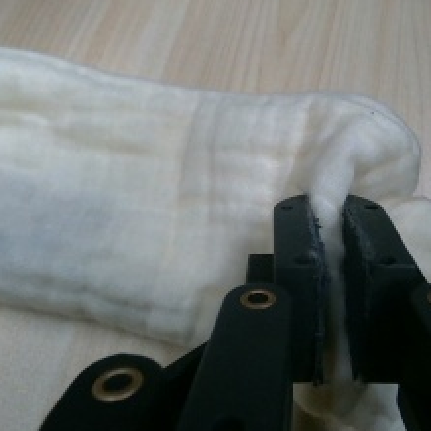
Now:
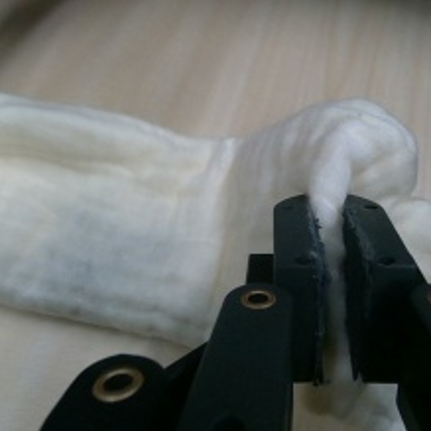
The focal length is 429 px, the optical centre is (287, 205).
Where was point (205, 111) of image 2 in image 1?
[135, 50]
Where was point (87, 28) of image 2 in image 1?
out of view
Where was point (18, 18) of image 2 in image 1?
out of view
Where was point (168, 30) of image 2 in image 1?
out of view
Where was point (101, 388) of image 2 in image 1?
on the gripper
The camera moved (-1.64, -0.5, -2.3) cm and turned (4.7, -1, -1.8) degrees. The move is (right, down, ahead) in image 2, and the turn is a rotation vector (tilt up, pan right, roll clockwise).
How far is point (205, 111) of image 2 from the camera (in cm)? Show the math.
In image 1: (135, 50)
Lens distortion: small
With the camera's turn undone = (135, 50) rotated by (-4.7, 1, 1.8) degrees = (151, 85)
Parallax in x = 151 - 205 = -54 px
Pixels from centre = 151 - 287 = -136 px
Depth = (focal length · move right - pixels from centre · move ahead) / parallax = (429 · (-1.64) - (-136) · (-2.3)) / (-54) = (-703.56 - 312.8) / (-54) = -1016.36 / (-54) = 18.8 cm
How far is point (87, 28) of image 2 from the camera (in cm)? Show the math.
In image 1: out of view, so can't triangulate
Depth by eye ≈ 19.9 cm
